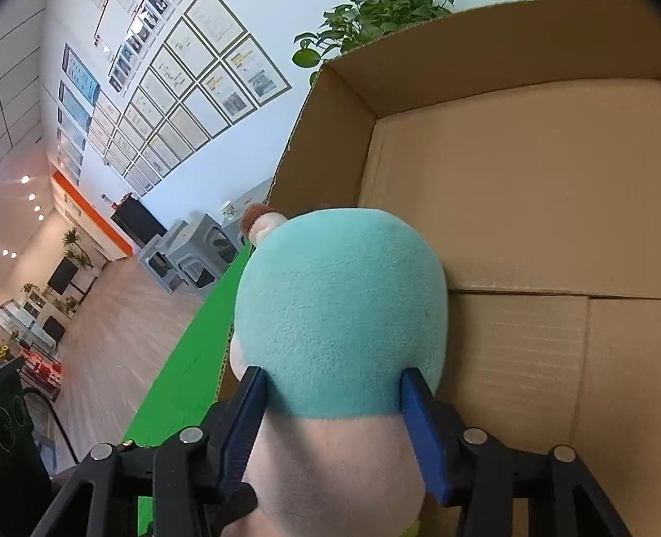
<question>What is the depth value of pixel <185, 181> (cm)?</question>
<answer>227.6cm</answer>
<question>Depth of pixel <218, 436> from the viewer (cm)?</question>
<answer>7.2cm</answer>
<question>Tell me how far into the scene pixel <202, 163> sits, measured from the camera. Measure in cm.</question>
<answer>200.3cm</answer>
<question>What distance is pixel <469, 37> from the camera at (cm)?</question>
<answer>18.1cm</answer>
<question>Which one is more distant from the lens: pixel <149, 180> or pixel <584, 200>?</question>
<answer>pixel <149, 180></answer>
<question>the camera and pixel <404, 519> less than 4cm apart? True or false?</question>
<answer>false</answer>
